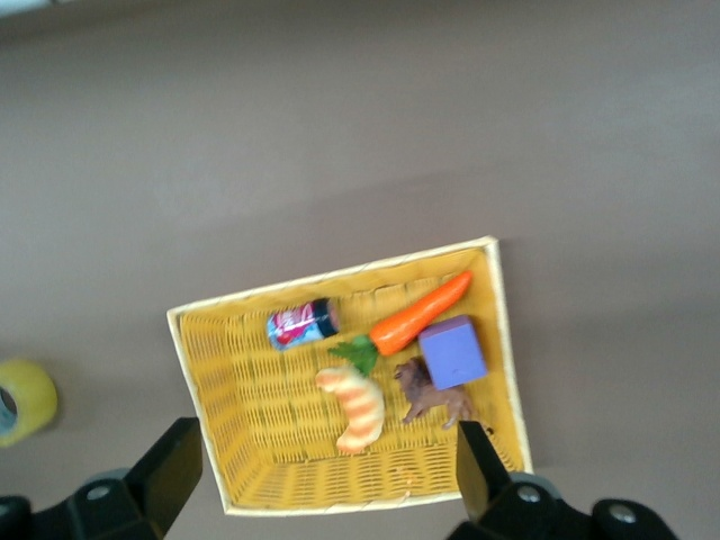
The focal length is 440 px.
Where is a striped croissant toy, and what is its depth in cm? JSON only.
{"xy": [358, 394], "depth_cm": 53.1}
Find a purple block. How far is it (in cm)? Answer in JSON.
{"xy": [448, 342], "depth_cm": 48.2}
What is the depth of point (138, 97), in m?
0.55
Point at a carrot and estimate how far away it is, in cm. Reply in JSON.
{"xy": [396, 331], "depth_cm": 51.0}
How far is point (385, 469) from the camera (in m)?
0.55
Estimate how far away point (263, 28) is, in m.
0.52
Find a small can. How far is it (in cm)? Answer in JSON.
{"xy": [313, 321], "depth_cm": 51.1}
